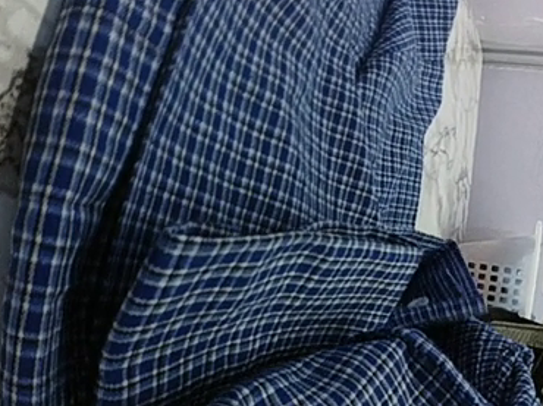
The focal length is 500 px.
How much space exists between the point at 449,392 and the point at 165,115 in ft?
0.420

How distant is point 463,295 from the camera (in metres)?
0.203

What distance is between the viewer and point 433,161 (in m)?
0.440

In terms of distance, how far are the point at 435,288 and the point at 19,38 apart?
0.182 metres

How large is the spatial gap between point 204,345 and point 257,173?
0.064 metres

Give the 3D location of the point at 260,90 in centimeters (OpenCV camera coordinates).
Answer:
(-0.4, -3.8, 16.3)

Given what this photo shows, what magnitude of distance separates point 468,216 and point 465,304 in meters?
0.566

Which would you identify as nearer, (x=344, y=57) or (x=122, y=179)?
(x=122, y=179)

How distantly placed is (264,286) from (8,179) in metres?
0.070

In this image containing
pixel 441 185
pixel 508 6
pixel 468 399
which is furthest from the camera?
pixel 508 6

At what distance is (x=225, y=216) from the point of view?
0.513 feet

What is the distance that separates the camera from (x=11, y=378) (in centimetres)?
9.0

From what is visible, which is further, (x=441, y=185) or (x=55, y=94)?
(x=441, y=185)

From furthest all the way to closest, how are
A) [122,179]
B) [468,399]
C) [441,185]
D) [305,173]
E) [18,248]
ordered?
1. [441,185]
2. [305,173]
3. [468,399]
4. [122,179]
5. [18,248]

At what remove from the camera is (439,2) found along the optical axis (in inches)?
11.89

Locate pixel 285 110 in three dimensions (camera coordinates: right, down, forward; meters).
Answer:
(0.005, -0.033, 0.175)

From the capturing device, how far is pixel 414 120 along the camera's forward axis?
31.0 centimetres

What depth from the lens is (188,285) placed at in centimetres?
11.2

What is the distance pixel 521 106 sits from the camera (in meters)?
0.703

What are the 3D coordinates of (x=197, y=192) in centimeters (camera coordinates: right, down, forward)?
(-2.1, -0.3, 14.3)

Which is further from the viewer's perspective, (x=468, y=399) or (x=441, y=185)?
(x=441, y=185)

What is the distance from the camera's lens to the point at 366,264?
5.90 inches

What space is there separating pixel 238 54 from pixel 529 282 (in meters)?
0.417
